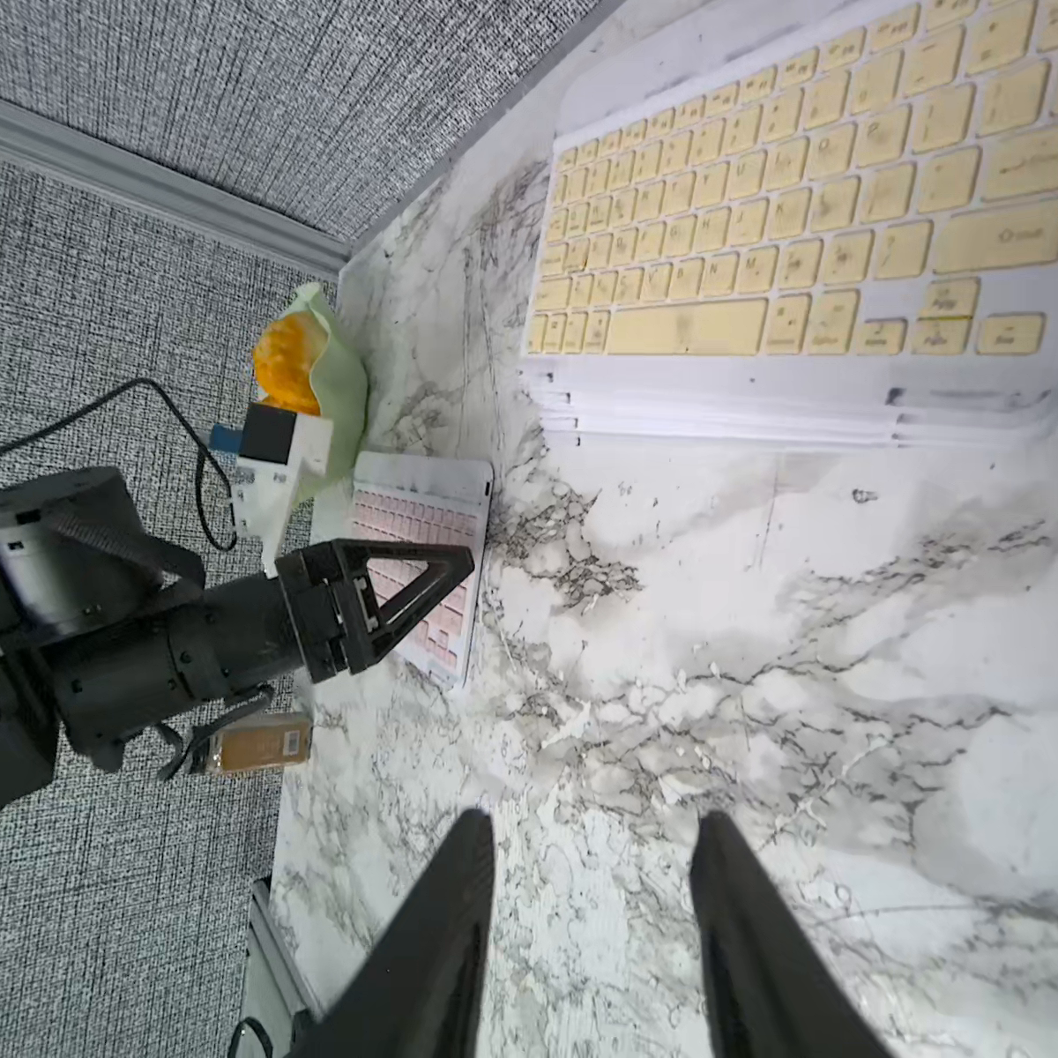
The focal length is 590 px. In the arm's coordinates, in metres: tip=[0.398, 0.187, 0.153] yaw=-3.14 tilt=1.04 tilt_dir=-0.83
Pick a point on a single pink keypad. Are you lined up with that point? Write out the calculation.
Single pink keypad: at (429, 523)
Going straight down, the gripper lands at: (937, 761)
Offset right in the image ≈ -0.352 m
Offset up in the image ≈ 0.127 m
Image right, in the arm's axes = (cos(yaw), sin(yaw)) = (cos(-3.14), sin(-3.14)) = (-1.000, -0.002)
Image up, in the arm's axes = (-sin(yaw), cos(yaw)) = (0.002, -1.000)
Move = offset right * image right + offset up * image up = -0.352 * (-1.000, -0.002) + 0.127 * (0.002, -1.000) = (0.352, -0.126) m
Target = tip + move = (0.398, 0.187) + (0.352, -0.126) = (0.750, 0.061) m
Distance to move = sqrt(0.352^2 + (-0.126)^2) = 0.374 m
Lined up (within 0.02 m)? 0.374 >= 0.02, so no
